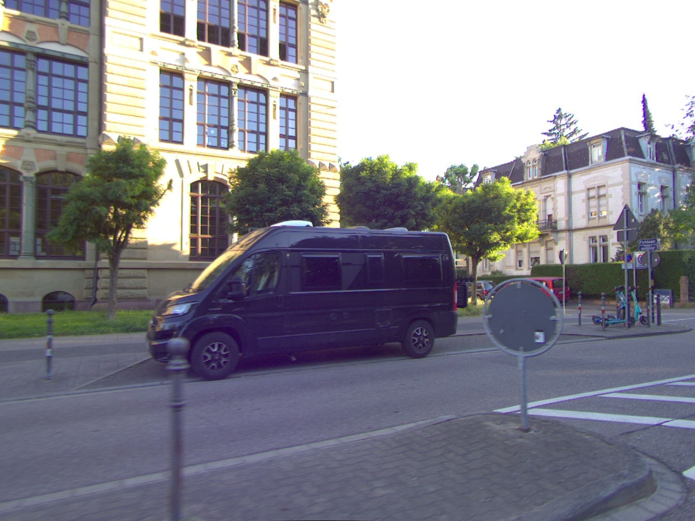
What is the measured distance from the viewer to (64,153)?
16833mm

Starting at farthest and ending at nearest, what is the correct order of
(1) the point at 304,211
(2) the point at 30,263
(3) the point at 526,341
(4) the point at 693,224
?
(4) the point at 693,224 > (2) the point at 30,263 > (1) the point at 304,211 > (3) the point at 526,341

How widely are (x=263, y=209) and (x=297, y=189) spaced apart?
1.26 metres

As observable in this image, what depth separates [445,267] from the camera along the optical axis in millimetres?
8959

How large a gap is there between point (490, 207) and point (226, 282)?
14.1 metres

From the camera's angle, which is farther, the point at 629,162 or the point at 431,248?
the point at 629,162

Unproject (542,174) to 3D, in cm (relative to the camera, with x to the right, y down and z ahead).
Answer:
(1743, -740, 3940)

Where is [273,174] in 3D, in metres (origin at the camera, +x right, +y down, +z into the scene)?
(-2.38, -2.64, 13.64)

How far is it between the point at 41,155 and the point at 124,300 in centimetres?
648

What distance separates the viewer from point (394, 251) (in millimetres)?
8426

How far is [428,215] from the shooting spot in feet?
55.6

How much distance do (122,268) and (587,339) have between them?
16.1m

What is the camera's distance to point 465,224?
1919 centimetres

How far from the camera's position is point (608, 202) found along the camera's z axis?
34.9 m

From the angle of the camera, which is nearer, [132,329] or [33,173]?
[132,329]

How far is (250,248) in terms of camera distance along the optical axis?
703cm

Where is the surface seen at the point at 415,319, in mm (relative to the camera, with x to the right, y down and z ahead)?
(1334, 1131, 8561)

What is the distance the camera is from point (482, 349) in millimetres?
9192

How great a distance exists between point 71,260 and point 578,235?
36.7 m

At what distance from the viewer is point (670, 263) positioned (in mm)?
25836

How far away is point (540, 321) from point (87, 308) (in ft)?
53.5

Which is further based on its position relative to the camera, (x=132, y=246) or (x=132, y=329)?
(x=132, y=246)

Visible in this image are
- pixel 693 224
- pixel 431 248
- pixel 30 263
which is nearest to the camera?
pixel 431 248
